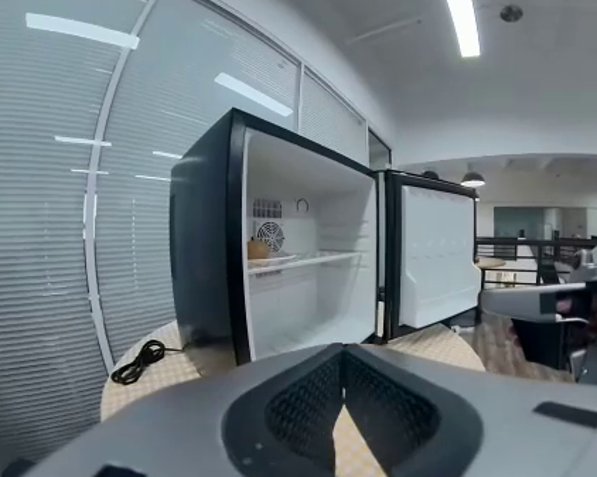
viewer distance to pixel (166,303) (cm): 87
estimated 3D distance, pixel (493,221) to pixel (166,303) (cm): 435
distant one of pixel (157,126), pixel (348,129): pixel (348,129)
